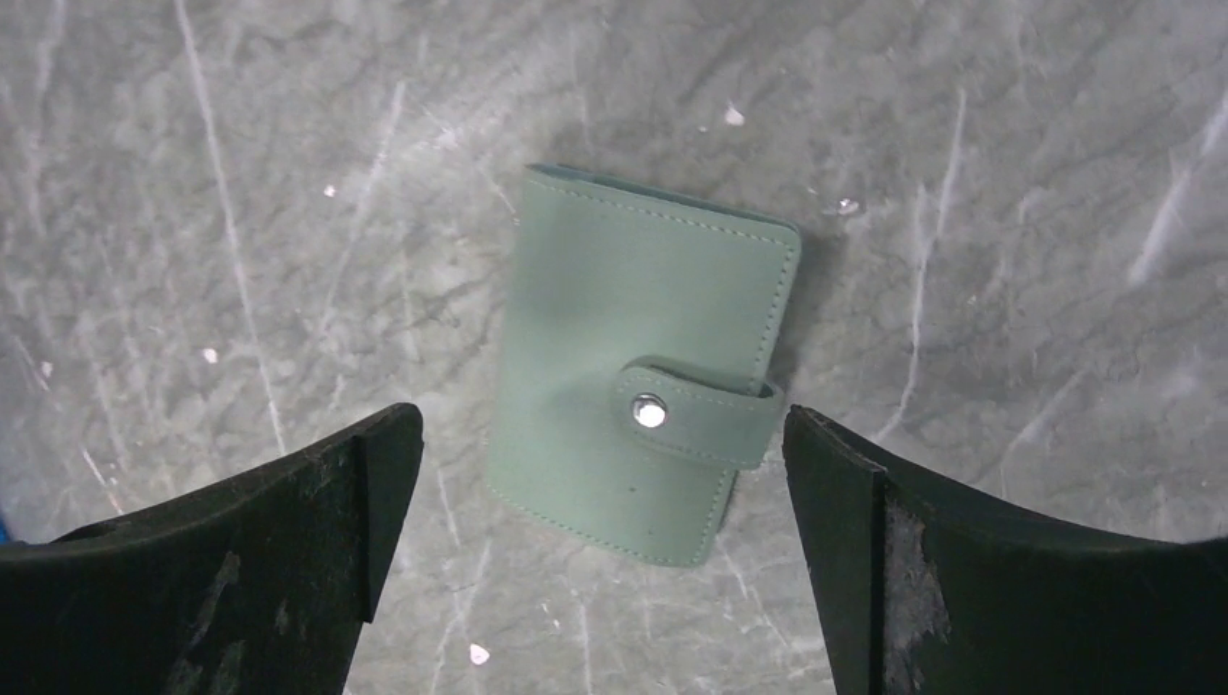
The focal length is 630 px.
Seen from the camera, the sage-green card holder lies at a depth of 16.8 cm.
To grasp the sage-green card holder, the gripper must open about 8.0 cm.
